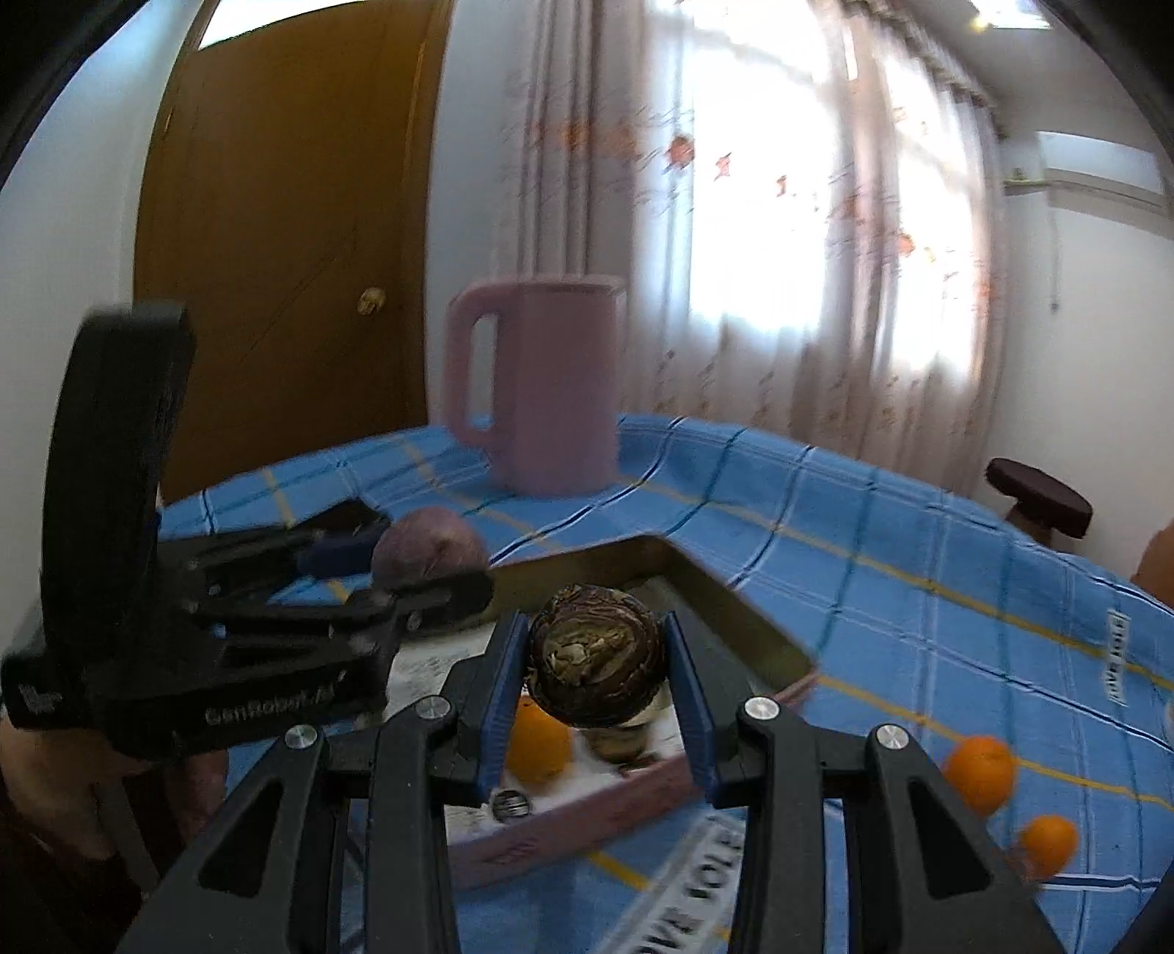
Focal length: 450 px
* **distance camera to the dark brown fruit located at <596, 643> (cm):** 10.4
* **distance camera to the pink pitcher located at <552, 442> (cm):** 42.7
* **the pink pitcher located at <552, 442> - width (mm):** 166
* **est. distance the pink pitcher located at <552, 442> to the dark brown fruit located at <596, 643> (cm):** 33.8
